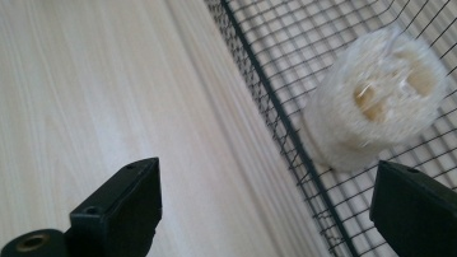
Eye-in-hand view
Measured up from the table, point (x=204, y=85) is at 0in.
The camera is 9in above the table.
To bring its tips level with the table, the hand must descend 4in.
